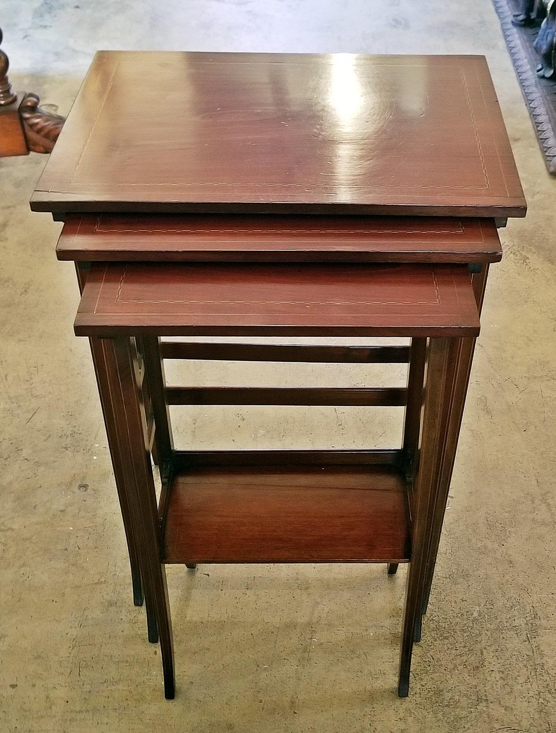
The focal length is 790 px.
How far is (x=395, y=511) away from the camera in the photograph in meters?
1.22

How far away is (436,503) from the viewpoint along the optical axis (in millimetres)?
1174

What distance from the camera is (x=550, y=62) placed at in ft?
9.48

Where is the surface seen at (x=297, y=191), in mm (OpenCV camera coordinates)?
(22, -205, 923)

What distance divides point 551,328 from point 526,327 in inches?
2.5

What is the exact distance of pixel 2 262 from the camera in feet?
7.29

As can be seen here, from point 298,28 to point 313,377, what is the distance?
2.01 meters

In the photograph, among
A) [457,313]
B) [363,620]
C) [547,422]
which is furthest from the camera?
[547,422]

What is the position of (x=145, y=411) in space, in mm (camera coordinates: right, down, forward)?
(-193, 66, 1153)

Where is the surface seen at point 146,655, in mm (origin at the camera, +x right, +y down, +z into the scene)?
(-228, 499, 1364)

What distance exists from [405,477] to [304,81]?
0.63 meters

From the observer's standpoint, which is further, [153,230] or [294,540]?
[294,540]

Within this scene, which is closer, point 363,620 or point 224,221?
point 224,221

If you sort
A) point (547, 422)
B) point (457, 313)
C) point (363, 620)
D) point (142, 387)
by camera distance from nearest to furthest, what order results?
point (457, 313)
point (142, 387)
point (363, 620)
point (547, 422)

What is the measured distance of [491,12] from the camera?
3.45 metres

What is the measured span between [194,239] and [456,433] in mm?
457

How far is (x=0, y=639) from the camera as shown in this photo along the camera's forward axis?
138cm

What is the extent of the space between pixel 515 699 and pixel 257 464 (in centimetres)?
58

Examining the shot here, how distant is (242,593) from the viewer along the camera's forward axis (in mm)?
1460

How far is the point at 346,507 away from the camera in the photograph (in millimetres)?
1229

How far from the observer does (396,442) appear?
1741mm

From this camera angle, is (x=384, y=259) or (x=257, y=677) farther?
(x=257, y=677)

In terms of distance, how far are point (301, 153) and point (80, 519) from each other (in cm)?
92
